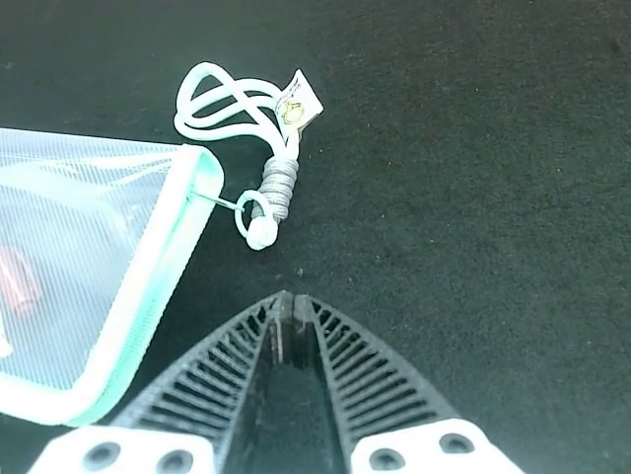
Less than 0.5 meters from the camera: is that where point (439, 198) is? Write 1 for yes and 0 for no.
1
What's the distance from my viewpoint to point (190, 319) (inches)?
7.8 inches or so.
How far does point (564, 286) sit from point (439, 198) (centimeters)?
That's roughly 6.6 centimeters.
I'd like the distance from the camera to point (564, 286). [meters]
Its depth is about 0.186 meters.
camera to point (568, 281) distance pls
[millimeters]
It's about 187 millimeters away.
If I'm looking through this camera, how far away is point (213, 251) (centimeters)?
I'd estimate 21.6 centimeters.
